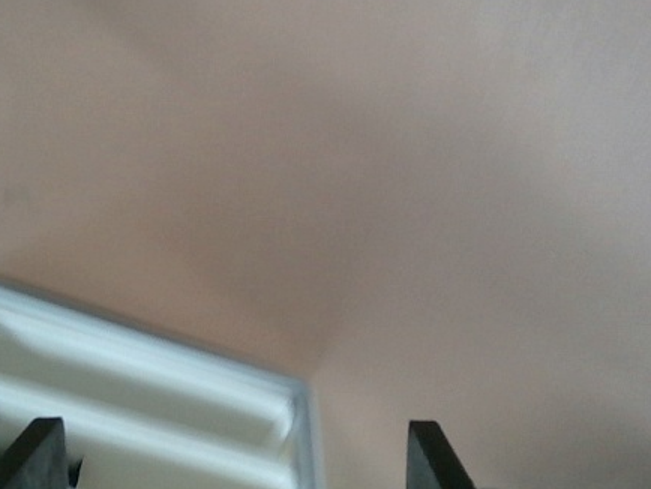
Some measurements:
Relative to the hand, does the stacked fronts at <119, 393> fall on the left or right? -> left
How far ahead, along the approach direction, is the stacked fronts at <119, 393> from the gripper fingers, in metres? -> 0.292
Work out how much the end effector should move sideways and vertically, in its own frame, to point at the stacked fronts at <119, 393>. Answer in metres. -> left by 0.113 / down by 0.092
